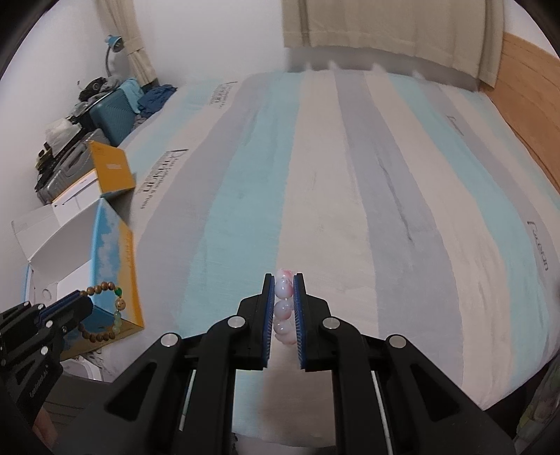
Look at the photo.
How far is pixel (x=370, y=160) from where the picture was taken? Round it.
18 inches
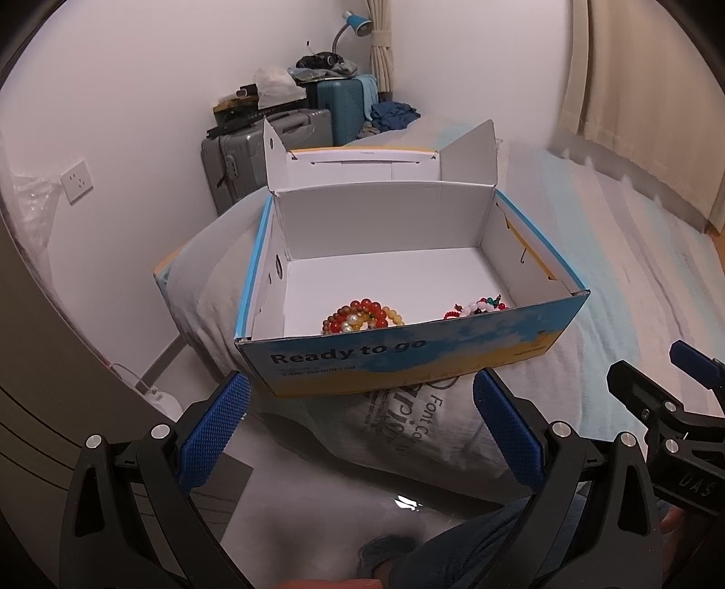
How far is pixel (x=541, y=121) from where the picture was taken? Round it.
36 inches
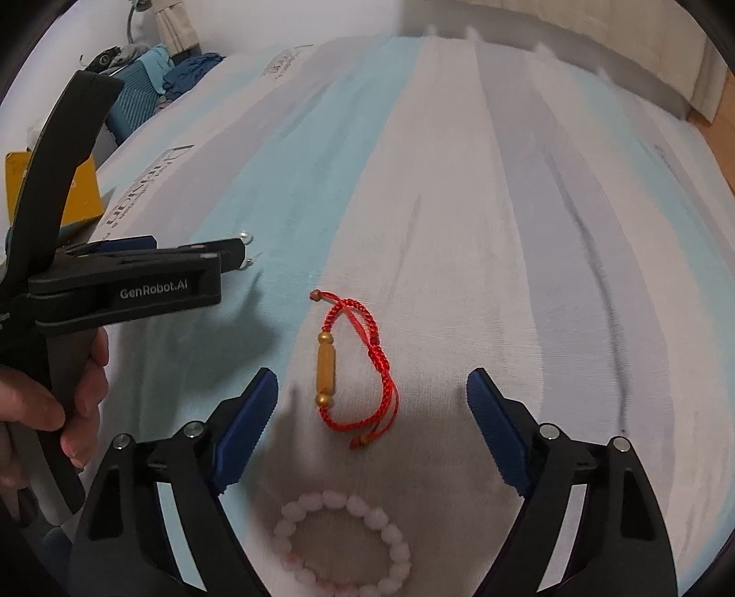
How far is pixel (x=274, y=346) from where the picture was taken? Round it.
6 inches
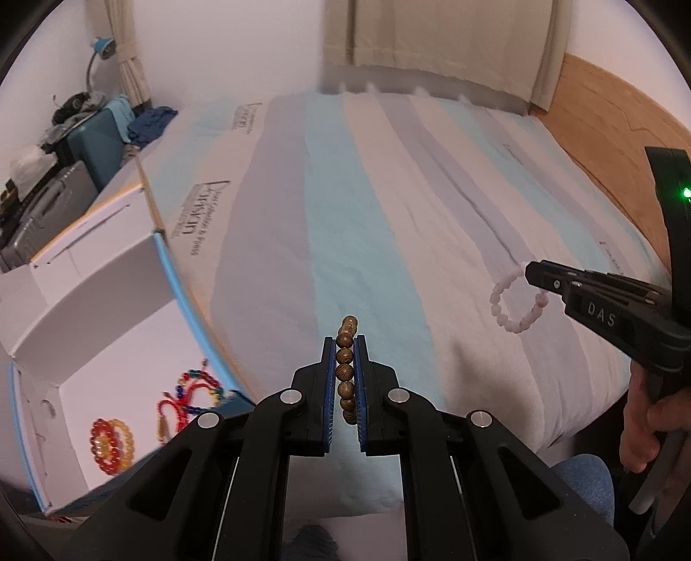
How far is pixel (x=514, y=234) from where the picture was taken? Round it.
19 inches
